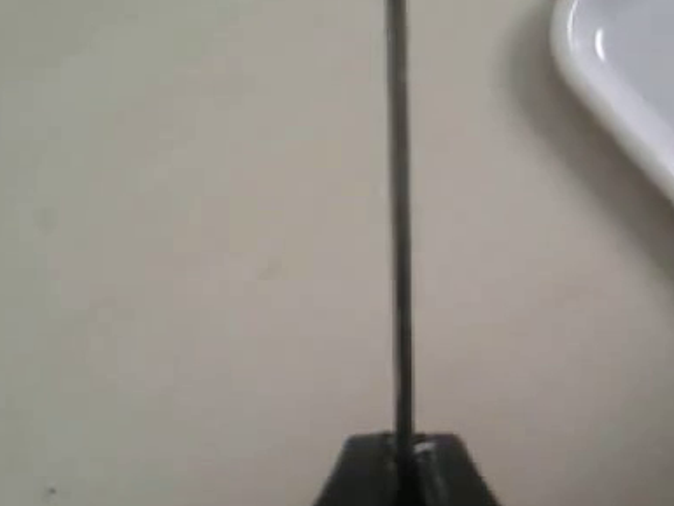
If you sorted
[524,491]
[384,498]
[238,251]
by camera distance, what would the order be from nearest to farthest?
[384,498] → [524,491] → [238,251]

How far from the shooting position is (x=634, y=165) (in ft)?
0.865

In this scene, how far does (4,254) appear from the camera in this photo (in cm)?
27.1

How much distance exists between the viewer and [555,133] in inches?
10.56

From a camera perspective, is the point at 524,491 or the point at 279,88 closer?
the point at 524,491

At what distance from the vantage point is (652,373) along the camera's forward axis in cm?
24.6

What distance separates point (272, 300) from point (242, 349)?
17 millimetres

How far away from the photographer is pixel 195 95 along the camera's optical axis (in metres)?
0.280

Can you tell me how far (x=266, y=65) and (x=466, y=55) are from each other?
0.064 meters

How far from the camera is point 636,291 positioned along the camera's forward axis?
9.96 inches

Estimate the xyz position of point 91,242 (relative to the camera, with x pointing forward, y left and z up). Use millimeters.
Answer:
(269, 74, 3)

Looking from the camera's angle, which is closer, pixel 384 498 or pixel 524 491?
pixel 384 498

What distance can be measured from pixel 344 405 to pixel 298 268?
4.4cm

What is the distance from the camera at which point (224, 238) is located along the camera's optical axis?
26.7 cm

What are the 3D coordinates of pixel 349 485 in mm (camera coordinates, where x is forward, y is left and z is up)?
(99, -1, -27)

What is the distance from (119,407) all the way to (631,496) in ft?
0.488

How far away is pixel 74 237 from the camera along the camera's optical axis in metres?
0.270

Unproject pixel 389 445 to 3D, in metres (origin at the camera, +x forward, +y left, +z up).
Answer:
(0.111, -0.007, -0.025)

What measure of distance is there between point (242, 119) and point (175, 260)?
1.95 inches

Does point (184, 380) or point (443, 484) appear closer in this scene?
point (443, 484)

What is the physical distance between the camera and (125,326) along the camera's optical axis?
262 mm

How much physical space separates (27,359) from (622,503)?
177mm

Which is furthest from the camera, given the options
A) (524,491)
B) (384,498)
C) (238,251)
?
(238,251)
